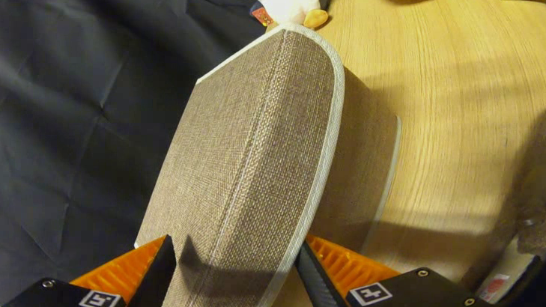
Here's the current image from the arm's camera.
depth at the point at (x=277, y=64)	13.2 cm
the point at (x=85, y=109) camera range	58.7 cm
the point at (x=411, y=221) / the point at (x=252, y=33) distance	89.3 cm
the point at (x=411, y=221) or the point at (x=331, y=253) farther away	the point at (x=411, y=221)
